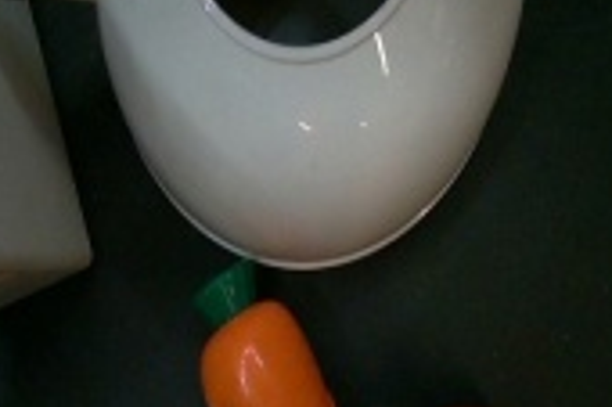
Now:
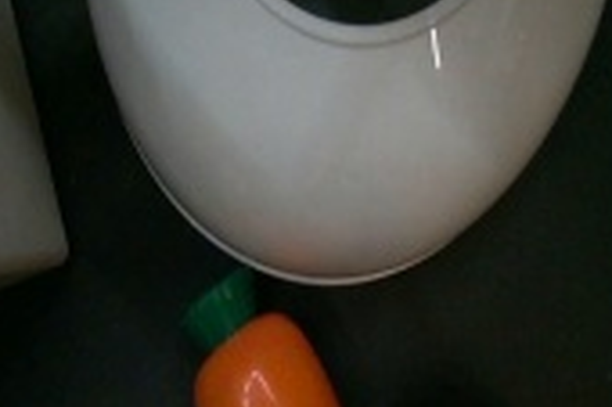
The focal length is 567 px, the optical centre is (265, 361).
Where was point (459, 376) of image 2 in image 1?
[429, 344]
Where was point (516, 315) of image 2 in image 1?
[477, 287]
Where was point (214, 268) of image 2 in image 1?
[217, 264]
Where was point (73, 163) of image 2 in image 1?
[95, 183]
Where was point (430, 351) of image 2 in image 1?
[402, 323]
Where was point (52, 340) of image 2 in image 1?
[80, 333]
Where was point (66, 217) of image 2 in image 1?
[90, 228]
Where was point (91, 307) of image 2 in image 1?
[113, 303]
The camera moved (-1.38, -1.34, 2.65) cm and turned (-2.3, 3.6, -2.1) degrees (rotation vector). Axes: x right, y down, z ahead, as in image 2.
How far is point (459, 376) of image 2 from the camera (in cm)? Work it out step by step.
Same point in image 1: (429, 344)
Lens distortion: small
Without the rotation = (429, 344) rotated by (2.3, -3.6, 2.1) degrees = (392, 327)
Parallax in x = 392 - 459 = -67 px
Pixels from centre = 392 - 265 = 127 px
Depth = (focal length * move right - pixels from centre * move ahead) / parallax = (567 * (-1.38) - 127 * 2.65) / (-67) = (-782.46 - 336.55) / (-67) = -1119.01 / (-67) = 16.7 cm
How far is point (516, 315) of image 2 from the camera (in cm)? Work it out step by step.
Same point in image 1: (477, 287)
Lens distortion: small, but non-square pixels can throw off triangulation
Depth by eye ≈ 16.3 cm
